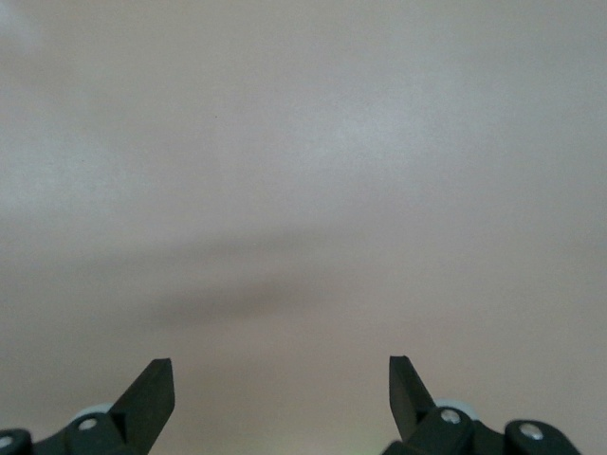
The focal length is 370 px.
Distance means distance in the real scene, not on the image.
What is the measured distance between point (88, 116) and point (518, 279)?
0.764 meters

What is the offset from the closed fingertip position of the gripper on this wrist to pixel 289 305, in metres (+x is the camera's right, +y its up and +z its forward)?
(-0.017, -0.073, 0.471)

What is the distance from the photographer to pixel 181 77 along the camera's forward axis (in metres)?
0.584

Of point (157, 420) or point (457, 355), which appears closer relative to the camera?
point (157, 420)

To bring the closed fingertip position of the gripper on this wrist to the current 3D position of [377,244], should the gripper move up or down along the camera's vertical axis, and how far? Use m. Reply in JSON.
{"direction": "up", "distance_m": 0.035}

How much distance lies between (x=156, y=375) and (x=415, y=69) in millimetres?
580

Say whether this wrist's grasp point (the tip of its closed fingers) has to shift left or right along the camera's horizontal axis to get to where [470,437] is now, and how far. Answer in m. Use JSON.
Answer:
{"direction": "right", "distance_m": 0.055}

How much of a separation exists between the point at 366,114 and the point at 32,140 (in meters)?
0.553

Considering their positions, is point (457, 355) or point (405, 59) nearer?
point (405, 59)

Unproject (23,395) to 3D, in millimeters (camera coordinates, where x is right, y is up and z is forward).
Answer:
(-520, -307, 670)

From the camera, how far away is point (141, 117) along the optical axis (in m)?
0.595

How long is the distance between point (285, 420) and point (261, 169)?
45.2 cm

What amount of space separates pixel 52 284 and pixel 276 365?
0.419 meters

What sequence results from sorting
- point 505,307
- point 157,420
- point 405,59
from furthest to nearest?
point 505,307 > point 405,59 > point 157,420

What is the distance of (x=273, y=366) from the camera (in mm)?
651

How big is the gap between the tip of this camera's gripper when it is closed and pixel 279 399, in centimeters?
55.5

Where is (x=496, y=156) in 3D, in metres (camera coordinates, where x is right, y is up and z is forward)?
(0.307, 0.116, 0.588)

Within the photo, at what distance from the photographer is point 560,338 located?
2.058 ft

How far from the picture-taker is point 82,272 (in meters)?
0.635

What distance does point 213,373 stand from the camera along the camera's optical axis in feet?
2.150

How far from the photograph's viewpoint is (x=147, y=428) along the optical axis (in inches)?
5.04

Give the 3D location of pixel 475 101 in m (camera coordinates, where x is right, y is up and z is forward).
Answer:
(0.269, 0.201, 0.577)

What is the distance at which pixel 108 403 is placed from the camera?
0.666m

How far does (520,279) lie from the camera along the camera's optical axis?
0.615 metres

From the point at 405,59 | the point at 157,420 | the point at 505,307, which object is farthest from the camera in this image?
the point at 505,307

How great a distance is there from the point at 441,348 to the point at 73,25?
0.808 m

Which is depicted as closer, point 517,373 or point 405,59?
point 405,59
